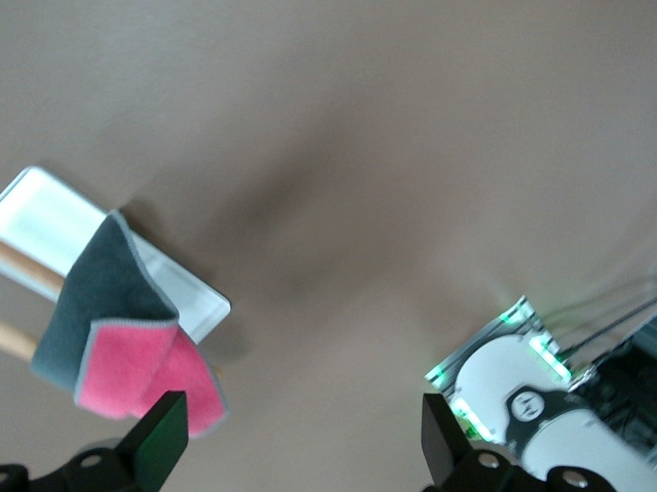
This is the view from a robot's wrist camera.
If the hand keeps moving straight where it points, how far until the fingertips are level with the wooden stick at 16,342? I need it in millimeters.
102 mm
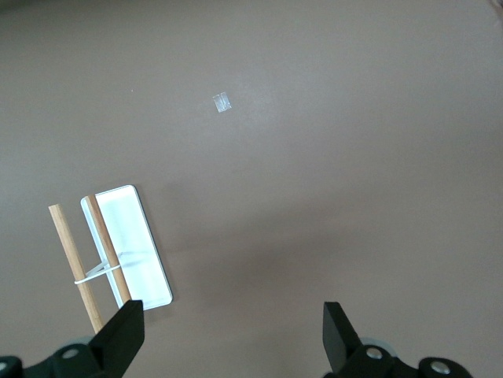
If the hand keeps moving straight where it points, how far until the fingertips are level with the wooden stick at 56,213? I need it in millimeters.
221 mm
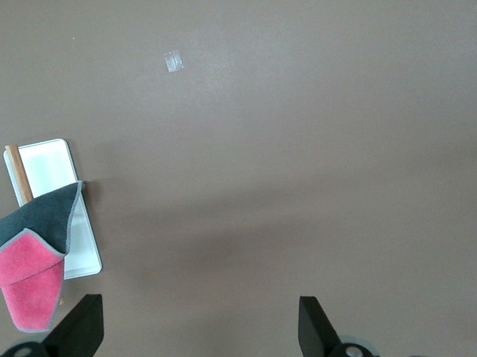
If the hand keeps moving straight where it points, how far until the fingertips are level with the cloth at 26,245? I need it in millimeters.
274 mm
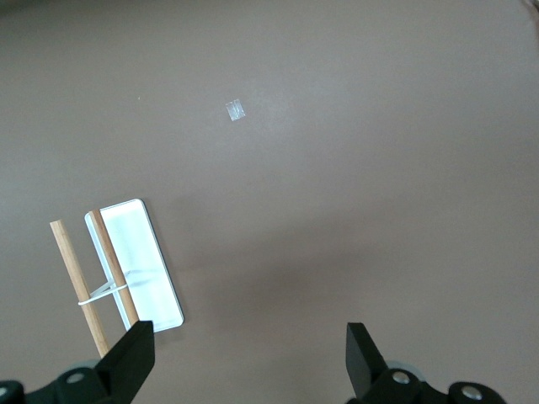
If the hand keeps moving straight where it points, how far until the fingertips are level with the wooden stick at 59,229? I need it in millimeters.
228 mm
